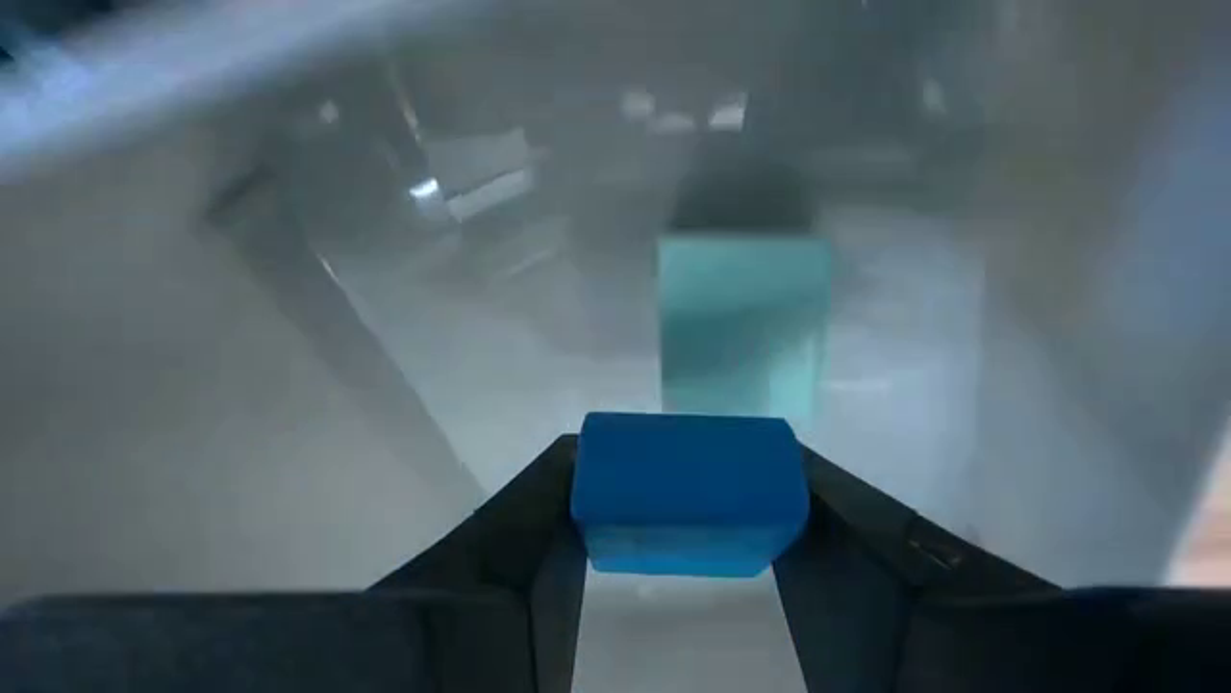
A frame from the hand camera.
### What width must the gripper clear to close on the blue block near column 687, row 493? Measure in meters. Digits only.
0.030

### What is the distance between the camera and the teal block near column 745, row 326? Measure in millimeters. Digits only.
110

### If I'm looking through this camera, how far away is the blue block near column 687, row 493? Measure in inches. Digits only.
3.1

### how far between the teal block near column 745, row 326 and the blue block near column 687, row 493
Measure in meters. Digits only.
0.040

